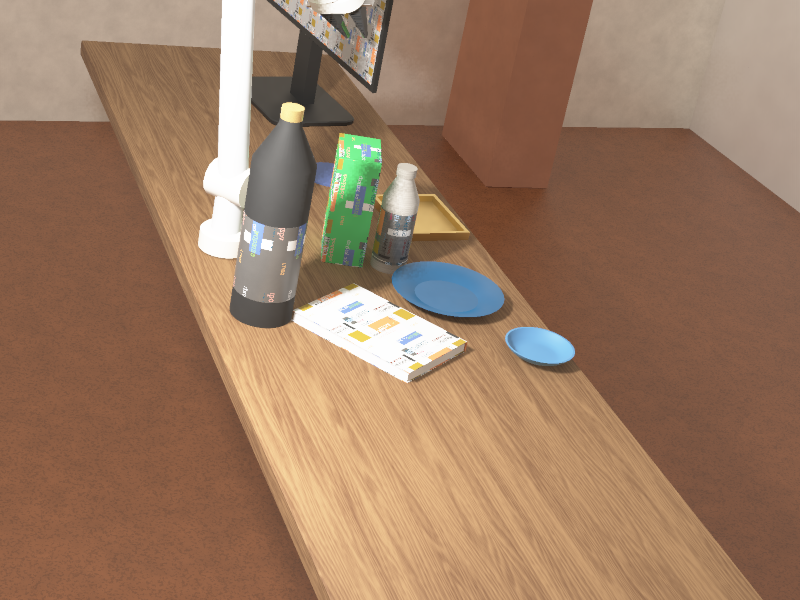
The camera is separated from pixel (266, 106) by 2.85 m.
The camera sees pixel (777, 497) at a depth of 3.63 m.
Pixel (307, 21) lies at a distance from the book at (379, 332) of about 0.87 m.
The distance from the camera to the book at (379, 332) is 2.16 m.
